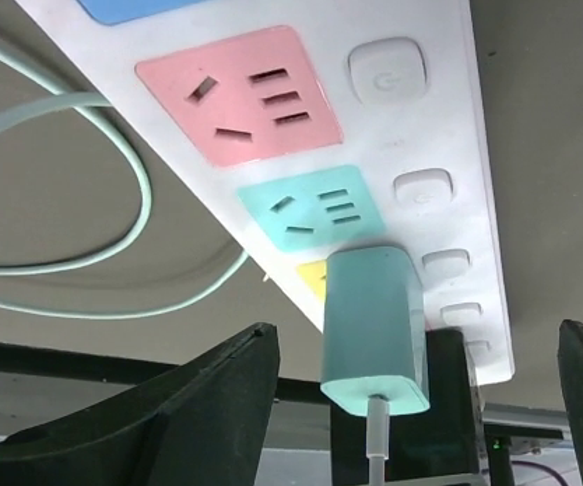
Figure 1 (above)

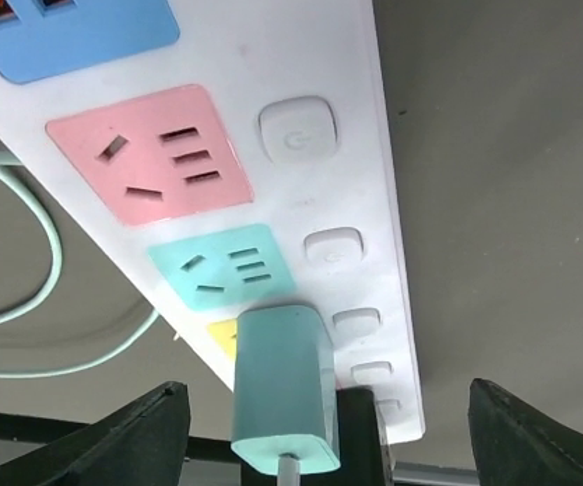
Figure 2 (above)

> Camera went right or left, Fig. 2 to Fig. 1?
Left
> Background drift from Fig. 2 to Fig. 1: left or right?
Right
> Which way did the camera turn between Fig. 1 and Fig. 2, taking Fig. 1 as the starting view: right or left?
Right
